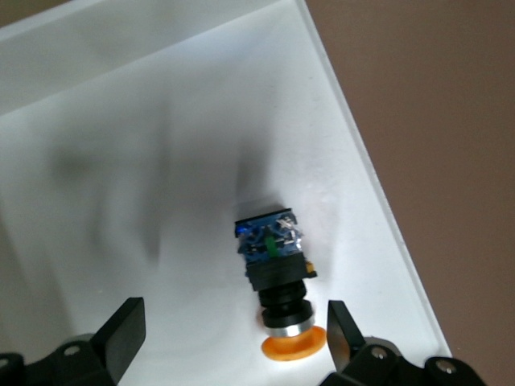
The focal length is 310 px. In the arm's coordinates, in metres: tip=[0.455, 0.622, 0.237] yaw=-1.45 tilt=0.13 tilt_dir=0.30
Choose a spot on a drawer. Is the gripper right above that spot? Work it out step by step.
Drawer: pixel (162, 200)
Where the gripper would land: (243, 289)
Error right in the image: about -0.051 m
Error up in the image: about 0.057 m
Image right, in the arm's axes = (cos(yaw), sin(yaw)) = (cos(-1.45), sin(-1.45)) = (0.121, -0.993)
Image up, in the arm's axes = (-sin(yaw), cos(yaw)) = (0.993, 0.121)
Move = error right * image right + error up * image up = -0.051 * (0.121, -0.993) + 0.057 * (0.993, 0.121) = (0.050, 0.058) m
New position = tip + move = (0.455, 0.622) + (0.050, 0.058) = (0.505, 0.680) m
Length of the move = sqrt(0.050^2 + 0.058^2) = 0.077 m
Lined up (within 0.02 m)? 0.077 >= 0.02, so no
